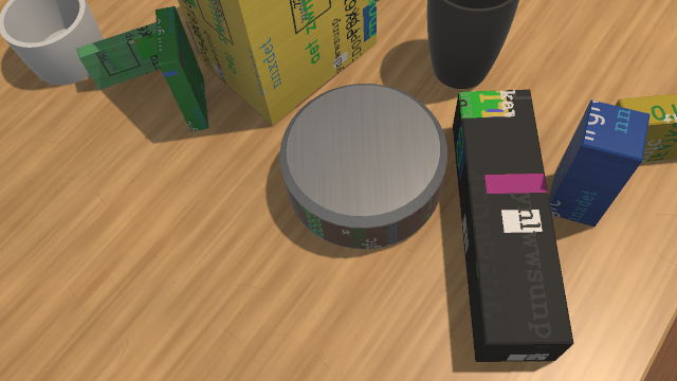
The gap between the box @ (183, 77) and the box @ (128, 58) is 1.6 centimeters.
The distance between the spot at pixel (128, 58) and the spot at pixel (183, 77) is 6.9 centimeters.
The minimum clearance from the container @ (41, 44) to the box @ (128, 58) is 0.5 centimeters.
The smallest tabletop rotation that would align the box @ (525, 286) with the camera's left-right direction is 90°.
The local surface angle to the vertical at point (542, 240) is 90°.
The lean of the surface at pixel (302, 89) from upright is 0°.
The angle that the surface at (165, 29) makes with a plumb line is 90°.
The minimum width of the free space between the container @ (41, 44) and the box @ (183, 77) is 5.7 centimeters.
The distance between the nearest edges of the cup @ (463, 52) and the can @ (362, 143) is 3.2 centimeters.
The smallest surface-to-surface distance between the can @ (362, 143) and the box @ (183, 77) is 5.5 centimeters.
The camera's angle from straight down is 28°.
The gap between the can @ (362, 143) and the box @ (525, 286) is 0.8 centimeters.
